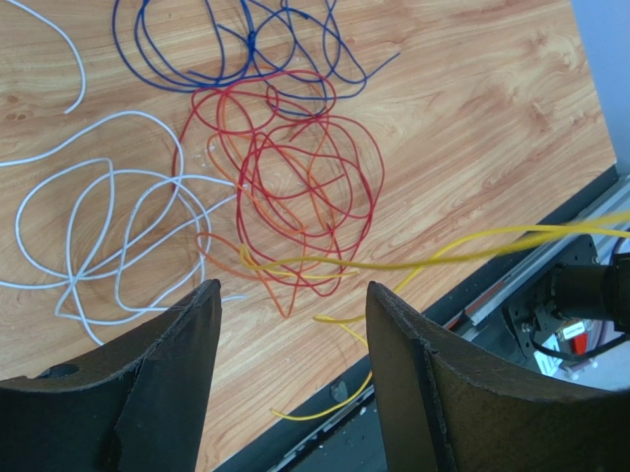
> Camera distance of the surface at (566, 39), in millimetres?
about 592 millimetres
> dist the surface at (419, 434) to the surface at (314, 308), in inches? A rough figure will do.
about 11 inches
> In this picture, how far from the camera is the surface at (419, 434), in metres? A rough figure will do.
about 0.09 metres
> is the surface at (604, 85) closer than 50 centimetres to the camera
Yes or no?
no
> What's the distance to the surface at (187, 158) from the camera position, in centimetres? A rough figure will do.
about 30 centimetres
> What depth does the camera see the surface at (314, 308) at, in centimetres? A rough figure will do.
about 35 centimetres
